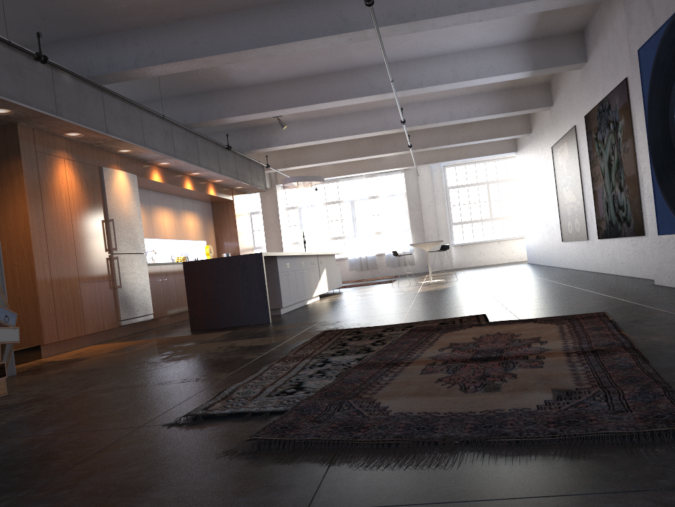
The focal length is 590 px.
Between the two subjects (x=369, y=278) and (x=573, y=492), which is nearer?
(x=573, y=492)

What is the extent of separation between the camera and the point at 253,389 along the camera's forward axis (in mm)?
3377

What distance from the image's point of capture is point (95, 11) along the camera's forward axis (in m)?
7.10

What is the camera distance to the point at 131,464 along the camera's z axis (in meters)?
2.33

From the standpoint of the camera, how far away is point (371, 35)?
7370 millimetres

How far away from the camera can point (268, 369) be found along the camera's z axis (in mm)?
4001

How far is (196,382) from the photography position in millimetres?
4030

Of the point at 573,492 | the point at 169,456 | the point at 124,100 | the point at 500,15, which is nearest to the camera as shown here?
the point at 573,492

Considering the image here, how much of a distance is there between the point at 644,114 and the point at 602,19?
2655 mm

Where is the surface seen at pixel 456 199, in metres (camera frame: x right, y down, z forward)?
(4.34, -1.95, 21.27)

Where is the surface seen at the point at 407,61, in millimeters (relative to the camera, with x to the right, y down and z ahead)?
(1181, -3235, 9952)

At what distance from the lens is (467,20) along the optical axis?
7.22 meters

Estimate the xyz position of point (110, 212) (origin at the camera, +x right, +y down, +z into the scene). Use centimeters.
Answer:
(-323, -58, 851)

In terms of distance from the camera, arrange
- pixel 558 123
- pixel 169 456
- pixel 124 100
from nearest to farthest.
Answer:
1. pixel 169 456
2. pixel 124 100
3. pixel 558 123

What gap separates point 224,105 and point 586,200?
6.69 m

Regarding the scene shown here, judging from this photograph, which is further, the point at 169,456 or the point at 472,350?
the point at 472,350

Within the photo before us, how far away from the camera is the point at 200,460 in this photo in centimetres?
227

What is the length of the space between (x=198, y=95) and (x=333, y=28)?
413 centimetres

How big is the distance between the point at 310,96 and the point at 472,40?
285cm

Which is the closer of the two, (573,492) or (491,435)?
(573,492)

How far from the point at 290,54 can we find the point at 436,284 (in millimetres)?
5675

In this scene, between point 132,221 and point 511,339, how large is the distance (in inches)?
264

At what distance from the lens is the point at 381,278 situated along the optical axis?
19753 millimetres
